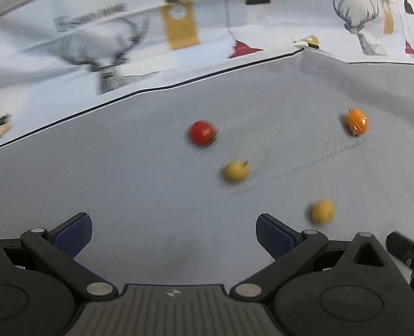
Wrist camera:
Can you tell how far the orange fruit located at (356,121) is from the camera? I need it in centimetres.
It's about 32.4 cm away.
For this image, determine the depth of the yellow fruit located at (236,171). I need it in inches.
Approximately 11.0 in.
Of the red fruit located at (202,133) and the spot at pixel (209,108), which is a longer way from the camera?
My answer is the spot at pixel (209,108).
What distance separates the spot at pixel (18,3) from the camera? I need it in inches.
10.5 in.
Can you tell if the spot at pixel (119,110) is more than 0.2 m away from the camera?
yes
